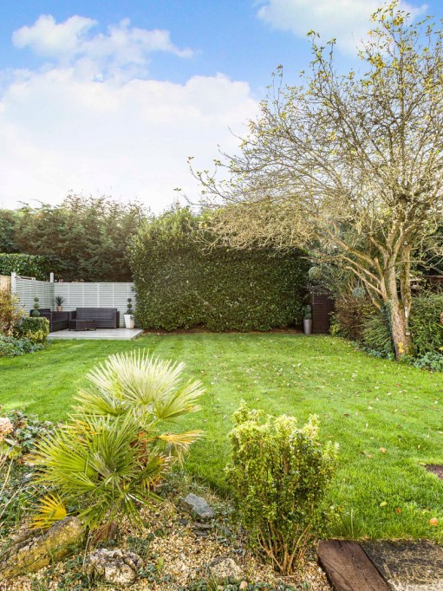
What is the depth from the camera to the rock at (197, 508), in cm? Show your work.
Edges: (183, 497), (212, 518)
Real size parallel to the image plane ≈ 22.3 cm
Size in the image = √((212 − 183)² + (518 − 497)²) = 36 px
Focal length ≈ 380 px
Distance from the camera = focal length × real size / size in the image = 380 × 22.3 / 36 = 235.4 cm
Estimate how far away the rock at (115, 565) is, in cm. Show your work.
Edges: (84, 561), (137, 573)
Real size parallel to the image plane ≈ 25.6 cm
Size in the image = √((137 − 84)² + (573 − 561)²) = 54 px
Distance from the camera = focal length × real size / size in the image = 380 × 25.6 / 54 = 180.1 cm
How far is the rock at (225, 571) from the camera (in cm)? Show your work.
Edges: (206, 570), (243, 570)
Real size parallel to the image plane ≈ 17.6 cm
Size in the image = 243 − 206 = 37 px
Distance from the camera = focal length × real size / size in the image = 380 × 17.6 / 37 = 180.8 cm
